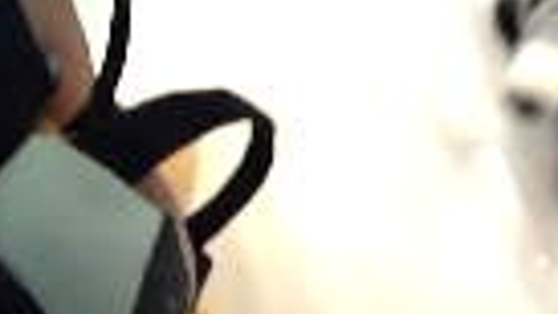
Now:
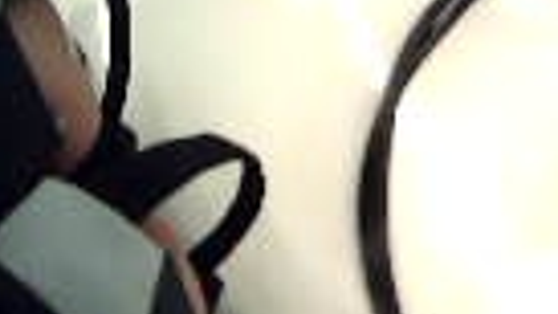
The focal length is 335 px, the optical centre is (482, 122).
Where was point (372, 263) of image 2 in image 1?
moved
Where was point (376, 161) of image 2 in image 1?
moved
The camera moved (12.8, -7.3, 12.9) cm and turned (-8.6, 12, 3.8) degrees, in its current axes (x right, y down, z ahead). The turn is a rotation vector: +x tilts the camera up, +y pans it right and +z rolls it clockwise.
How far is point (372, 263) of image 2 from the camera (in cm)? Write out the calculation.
Same point in image 1: it moved, so can't triangulate
Depth by eye ≈ 7.5 cm
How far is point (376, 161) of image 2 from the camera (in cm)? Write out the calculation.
Same point in image 1: it moved, so can't triangulate
Depth by eye ≈ 7.7 cm
